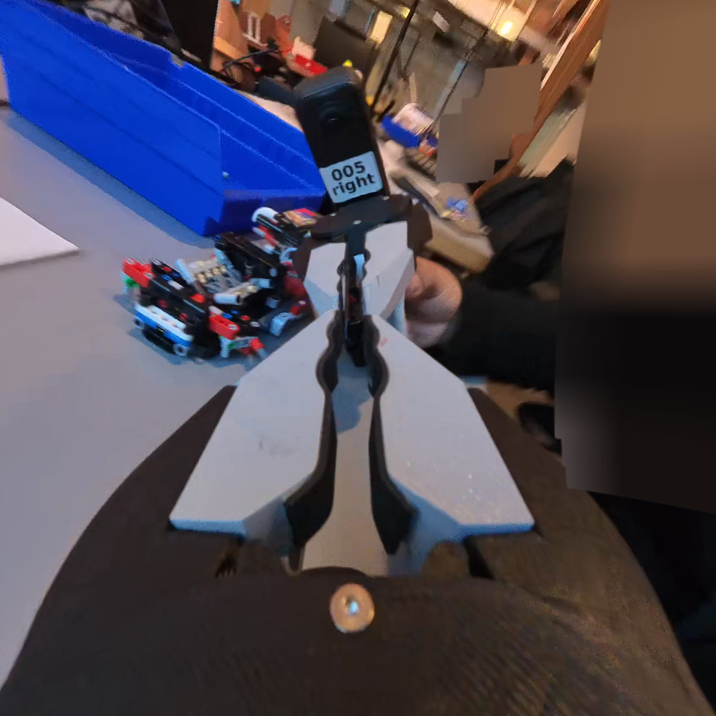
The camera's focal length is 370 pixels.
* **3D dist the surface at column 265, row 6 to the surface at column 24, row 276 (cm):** 373
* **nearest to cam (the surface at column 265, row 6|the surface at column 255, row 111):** surface at column 255, row 111
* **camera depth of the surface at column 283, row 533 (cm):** 7
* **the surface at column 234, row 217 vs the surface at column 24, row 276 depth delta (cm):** 13
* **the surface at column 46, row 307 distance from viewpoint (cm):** 21
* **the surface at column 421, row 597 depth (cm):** 5
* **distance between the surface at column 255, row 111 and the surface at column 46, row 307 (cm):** 40
